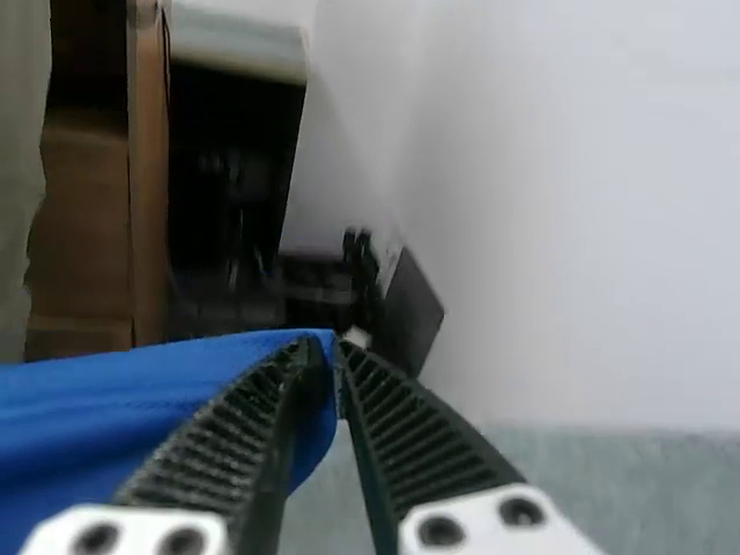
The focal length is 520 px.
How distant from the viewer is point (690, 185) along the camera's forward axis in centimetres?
43.7

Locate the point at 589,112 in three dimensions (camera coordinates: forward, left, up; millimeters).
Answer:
(550, -235, 165)

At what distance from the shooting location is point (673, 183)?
1.488 ft

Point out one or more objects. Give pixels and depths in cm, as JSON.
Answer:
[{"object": "white wall", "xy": [556, 174], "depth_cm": 60.1}, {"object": "table stand brown wooden furniture", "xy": [104, 174], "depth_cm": 79.2}]

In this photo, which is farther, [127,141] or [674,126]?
[127,141]

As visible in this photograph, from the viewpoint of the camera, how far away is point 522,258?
662 millimetres

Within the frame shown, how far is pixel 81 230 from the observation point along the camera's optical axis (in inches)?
32.63

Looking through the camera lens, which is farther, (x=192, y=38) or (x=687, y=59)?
(x=192, y=38)

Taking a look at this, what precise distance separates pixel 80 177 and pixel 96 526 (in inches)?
32.56

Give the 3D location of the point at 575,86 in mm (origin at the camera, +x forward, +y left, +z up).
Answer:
(570, -229, 199)

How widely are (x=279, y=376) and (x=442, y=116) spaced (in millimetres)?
830

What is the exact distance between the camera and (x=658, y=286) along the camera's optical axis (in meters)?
0.470

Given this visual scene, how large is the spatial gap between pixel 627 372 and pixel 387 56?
78.6cm

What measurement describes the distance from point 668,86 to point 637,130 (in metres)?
0.046

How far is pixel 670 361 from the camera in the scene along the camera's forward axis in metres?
0.458

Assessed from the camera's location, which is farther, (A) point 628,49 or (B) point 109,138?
(B) point 109,138

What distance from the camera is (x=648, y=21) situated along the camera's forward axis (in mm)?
476

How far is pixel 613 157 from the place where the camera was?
0.519 m
